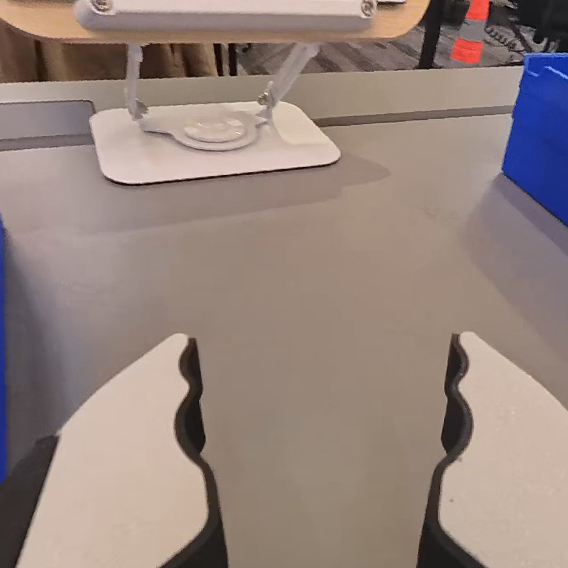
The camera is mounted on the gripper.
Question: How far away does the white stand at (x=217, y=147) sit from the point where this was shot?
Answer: Depth: 49.7 centimetres.

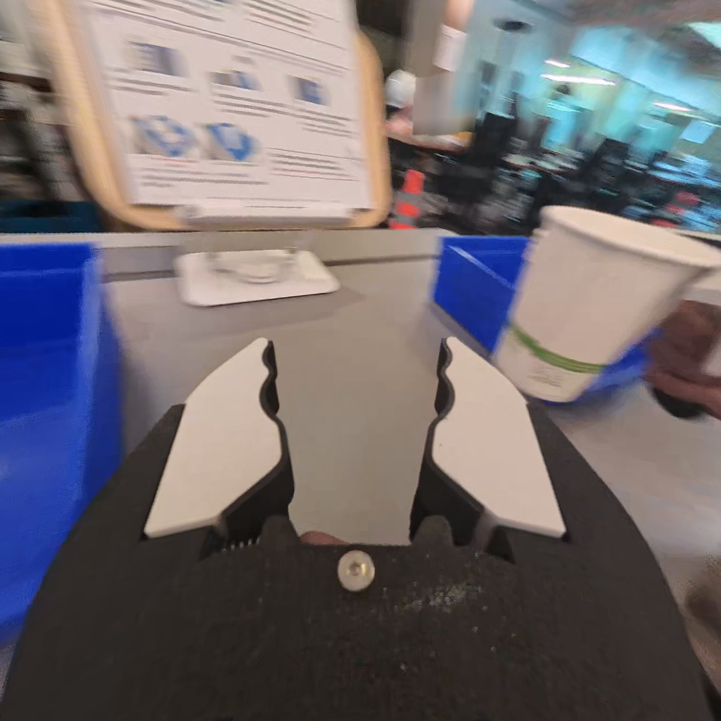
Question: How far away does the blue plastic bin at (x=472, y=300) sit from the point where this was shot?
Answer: Depth: 44.3 centimetres.

